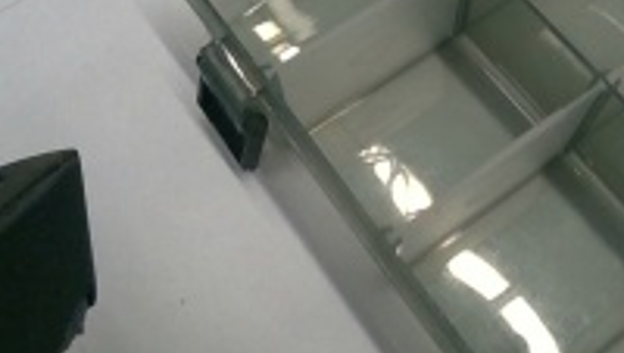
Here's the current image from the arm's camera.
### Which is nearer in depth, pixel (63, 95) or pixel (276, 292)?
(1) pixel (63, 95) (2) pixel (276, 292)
(2) pixel (276, 292)

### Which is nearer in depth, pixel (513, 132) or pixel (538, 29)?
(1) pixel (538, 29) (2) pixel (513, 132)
(1) pixel (538, 29)

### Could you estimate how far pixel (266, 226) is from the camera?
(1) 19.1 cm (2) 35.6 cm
(1) 19.1 cm

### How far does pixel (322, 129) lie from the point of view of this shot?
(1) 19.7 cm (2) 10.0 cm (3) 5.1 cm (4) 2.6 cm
(1) 19.7 cm

